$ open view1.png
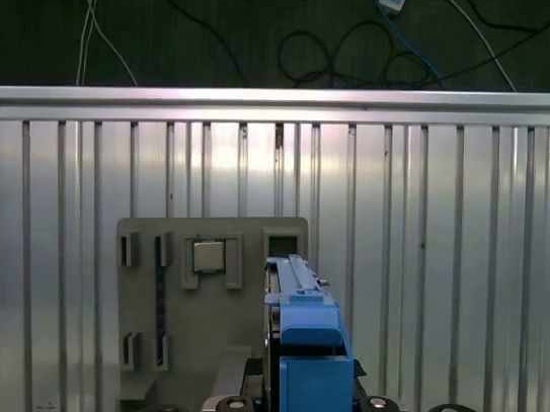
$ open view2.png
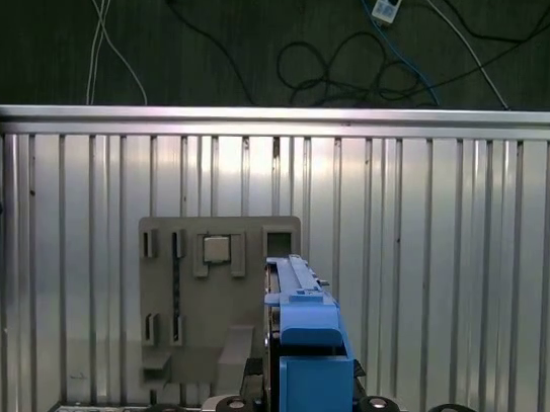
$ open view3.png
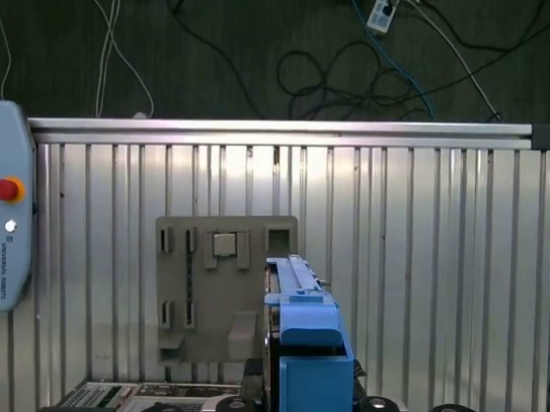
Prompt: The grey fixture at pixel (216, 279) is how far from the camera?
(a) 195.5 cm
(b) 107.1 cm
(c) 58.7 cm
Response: c

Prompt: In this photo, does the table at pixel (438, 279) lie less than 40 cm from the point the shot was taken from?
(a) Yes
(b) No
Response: b

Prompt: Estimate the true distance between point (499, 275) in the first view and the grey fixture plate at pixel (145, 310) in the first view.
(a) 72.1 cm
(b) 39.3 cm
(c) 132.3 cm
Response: b

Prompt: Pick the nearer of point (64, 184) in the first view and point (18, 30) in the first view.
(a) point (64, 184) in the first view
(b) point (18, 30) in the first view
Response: a

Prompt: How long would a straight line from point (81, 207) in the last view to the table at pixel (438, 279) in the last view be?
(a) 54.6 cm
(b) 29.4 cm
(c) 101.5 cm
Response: a

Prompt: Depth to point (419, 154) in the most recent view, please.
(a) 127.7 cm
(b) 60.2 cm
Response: b

